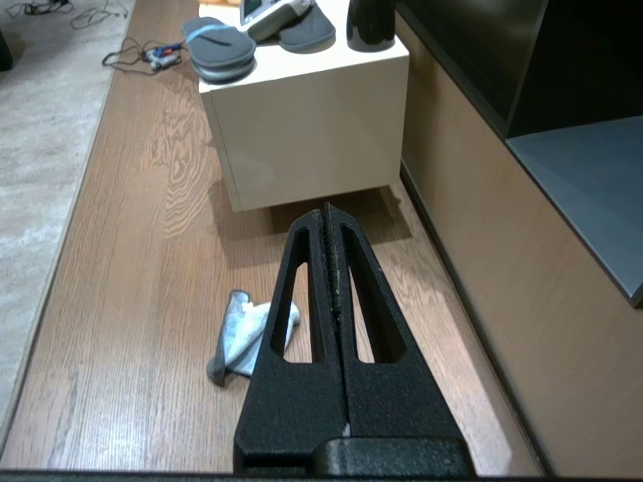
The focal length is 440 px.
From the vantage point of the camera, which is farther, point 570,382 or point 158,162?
point 158,162

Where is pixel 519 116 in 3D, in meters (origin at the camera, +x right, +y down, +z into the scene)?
(0.271, -0.173, 0.627)

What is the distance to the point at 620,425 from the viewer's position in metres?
0.50

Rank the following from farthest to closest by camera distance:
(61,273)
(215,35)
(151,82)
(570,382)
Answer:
(151,82)
(61,273)
(215,35)
(570,382)

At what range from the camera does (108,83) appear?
163.2 cm

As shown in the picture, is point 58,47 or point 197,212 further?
point 58,47

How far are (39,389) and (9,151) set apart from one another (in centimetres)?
93.9

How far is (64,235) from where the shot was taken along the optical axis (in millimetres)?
1089

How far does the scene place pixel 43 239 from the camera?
108.0cm

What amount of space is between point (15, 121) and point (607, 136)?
1.75 meters

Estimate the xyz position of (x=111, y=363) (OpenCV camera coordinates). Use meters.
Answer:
(-0.421, 0.243, 0.843)

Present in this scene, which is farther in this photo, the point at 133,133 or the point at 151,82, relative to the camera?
the point at 151,82

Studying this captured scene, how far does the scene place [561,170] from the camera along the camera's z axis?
0.59 meters

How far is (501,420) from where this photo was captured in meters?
0.74

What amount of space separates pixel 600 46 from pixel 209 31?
63.0 cm

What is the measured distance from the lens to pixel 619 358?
0.48 meters

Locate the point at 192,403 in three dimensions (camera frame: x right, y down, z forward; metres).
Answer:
(-0.237, 0.295, 0.781)

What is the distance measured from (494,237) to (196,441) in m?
0.60

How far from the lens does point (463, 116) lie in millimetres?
755

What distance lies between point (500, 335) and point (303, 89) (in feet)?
1.79

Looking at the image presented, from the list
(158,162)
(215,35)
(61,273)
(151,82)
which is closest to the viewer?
(215,35)

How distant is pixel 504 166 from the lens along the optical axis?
2.147 ft

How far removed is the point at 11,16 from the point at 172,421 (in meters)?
2.54
